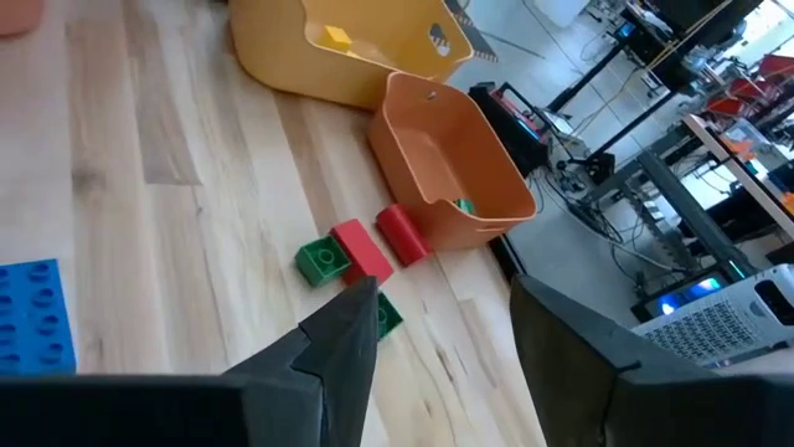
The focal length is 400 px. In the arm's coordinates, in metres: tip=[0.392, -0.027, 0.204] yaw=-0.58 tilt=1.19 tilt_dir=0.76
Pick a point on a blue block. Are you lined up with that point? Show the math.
Blue block: pixel (37, 349)
Going straight down, the gripper lands: below the picture
Gap right in the picture ≈ -0.122 m
Gap up in the picture ≈ 0.031 m
Picture right, in the arm's axes = (cos(yaw), sin(yaw)) = (cos(-0.58), sin(-0.58)) = (0.836, -0.548)
Picture up, in the arm's axes = (-sin(yaw), cos(yaw)) = (0.548, 0.836)
Move = gap right * picture right + gap up * picture up = -0.122 * (0.836, -0.548) + 0.031 * (0.548, 0.836) = (-0.085, 0.093) m
Goal = tip + move = (0.392, -0.027) + (-0.085, 0.093) = (0.307, 0.066) m
Length of the move = sqrt((-0.085)^2 + 0.093^2) = 0.126 m
Lined up (within 0.02 m)? 0.126 >= 0.02, so no
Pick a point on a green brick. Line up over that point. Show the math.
Green brick: pixel (320, 258)
Going straight down, the gripper lands: below the picture
Gap right in the picture ≈ 0.013 m
Gap up in the picture ≈ 0.145 m
Picture right, in the arm's axes = (cos(yaw), sin(yaw)) = (cos(-0.58), sin(-0.58)) = (0.836, -0.548)
Picture up, in the arm's axes = (-sin(yaw), cos(yaw)) = (0.548, 0.836)
Move = gap right * picture right + gap up * picture up = 0.013 * (0.836, -0.548) + 0.145 * (0.548, 0.836) = (0.090, 0.114) m
Goal = tip + move = (0.392, -0.027) + (0.090, 0.114) = (0.482, 0.087) m
Length of the move = sqrt(0.090^2 + 0.114^2) = 0.145 m
Lined up before the move (within 0.02 m)? 0.145 >= 0.02, so no
